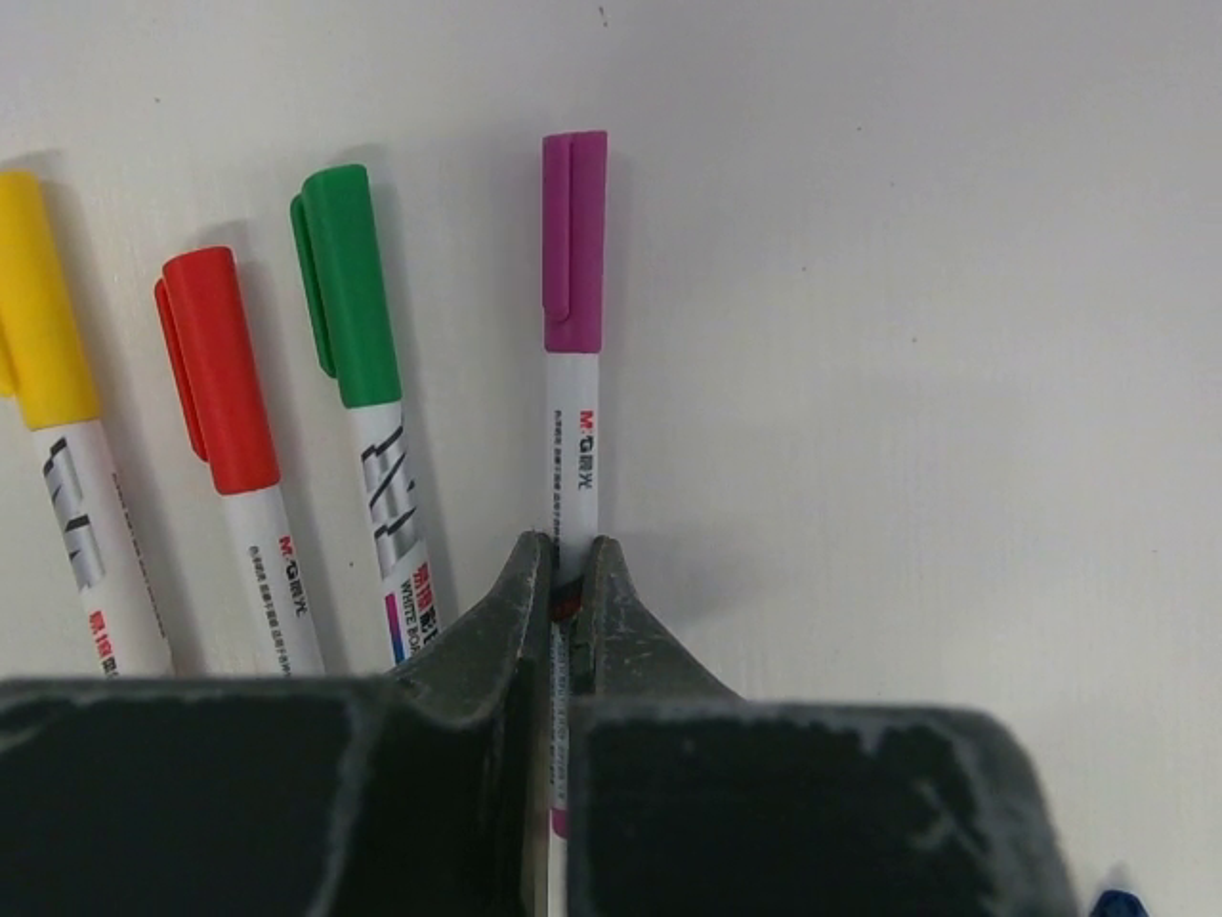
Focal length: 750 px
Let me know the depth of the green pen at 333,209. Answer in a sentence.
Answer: The camera is separated from the green pen at 333,209 by 129 millimeters.
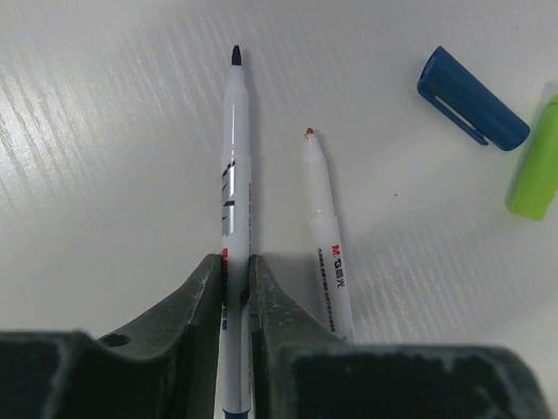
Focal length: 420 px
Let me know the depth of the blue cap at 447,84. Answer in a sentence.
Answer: The camera is separated from the blue cap at 447,84 by 133 millimeters.
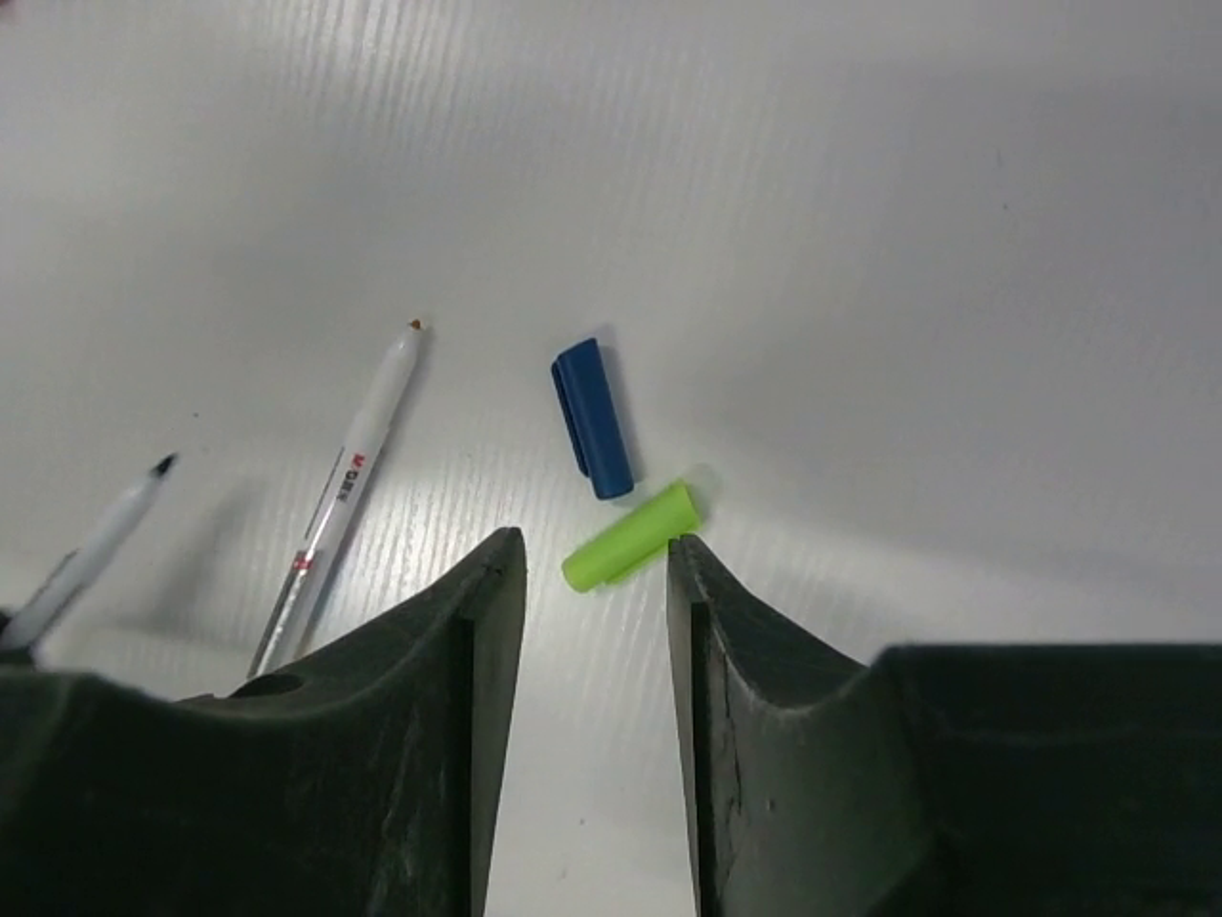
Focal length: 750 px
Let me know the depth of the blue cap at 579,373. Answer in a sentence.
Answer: The camera is separated from the blue cap at 579,373 by 193 millimeters.
